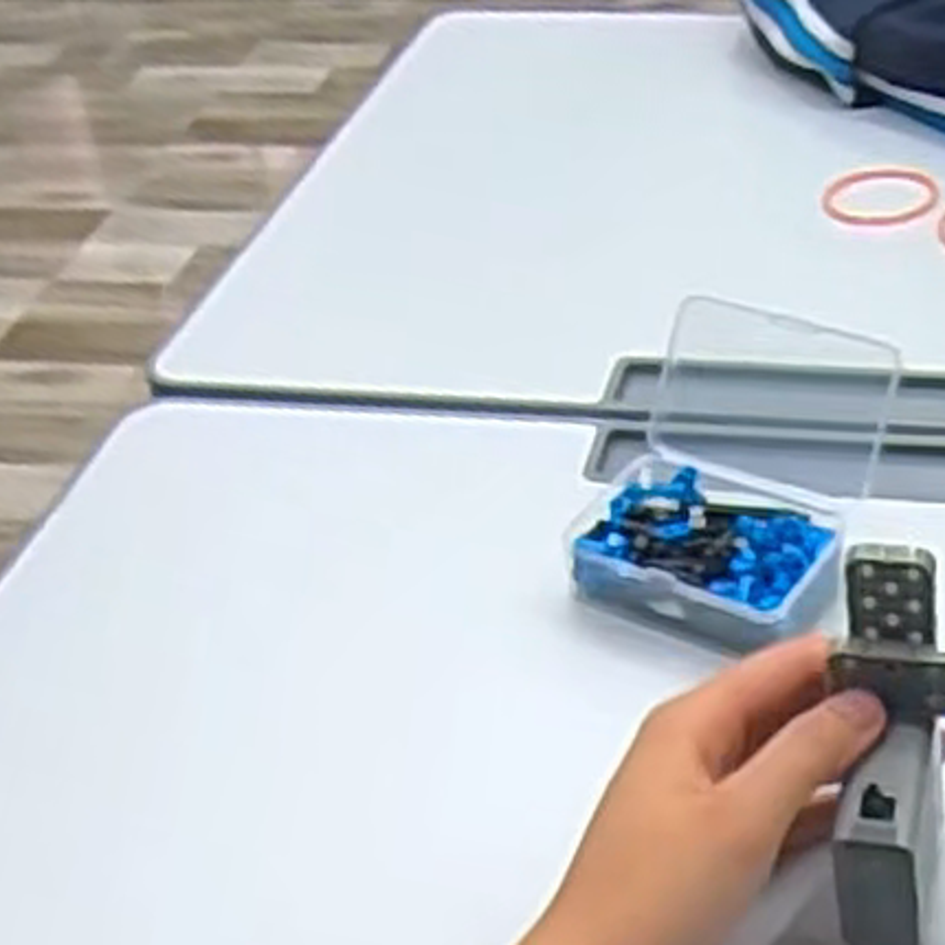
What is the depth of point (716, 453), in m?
0.56
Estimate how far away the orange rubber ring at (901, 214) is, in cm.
87.4
